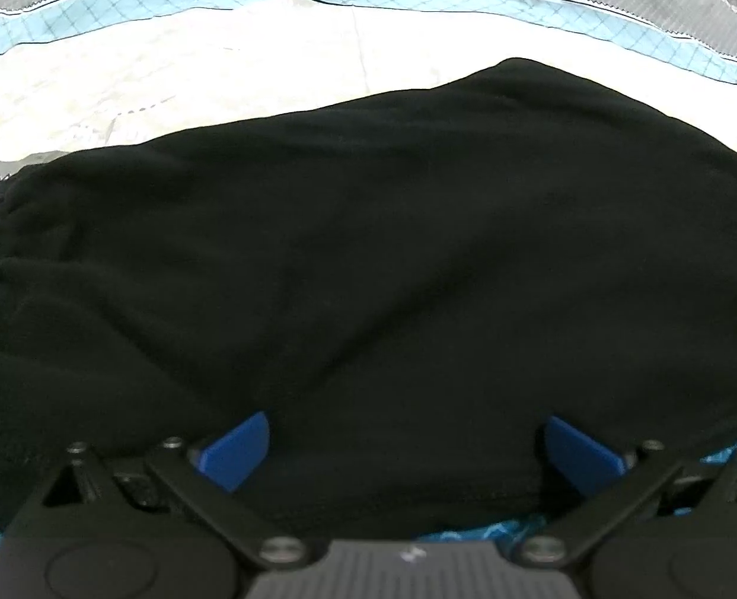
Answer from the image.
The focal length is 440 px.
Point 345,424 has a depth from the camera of 14 centimetres.
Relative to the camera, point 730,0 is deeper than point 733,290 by 32 centimetres.
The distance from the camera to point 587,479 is 10 centimetres.
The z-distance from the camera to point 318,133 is 20 centimetres.
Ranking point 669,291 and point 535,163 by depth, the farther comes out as point 535,163.
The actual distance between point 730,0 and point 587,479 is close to 101 centimetres.
